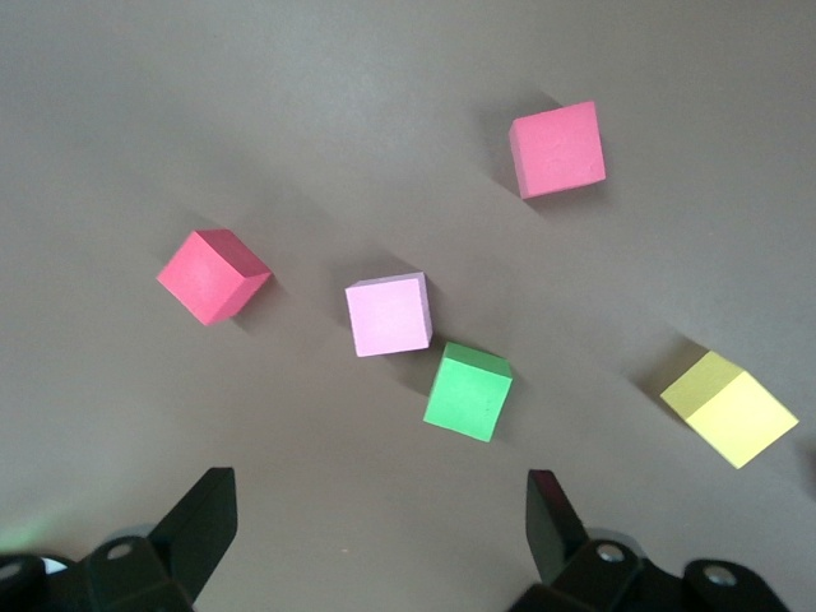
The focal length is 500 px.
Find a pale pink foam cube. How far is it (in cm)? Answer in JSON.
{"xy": [389, 311], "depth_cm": 41.7}
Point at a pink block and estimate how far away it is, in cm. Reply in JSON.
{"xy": [553, 143], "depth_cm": 37.7}
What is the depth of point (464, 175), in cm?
44.8
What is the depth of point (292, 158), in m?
0.464
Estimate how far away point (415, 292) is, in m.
0.411
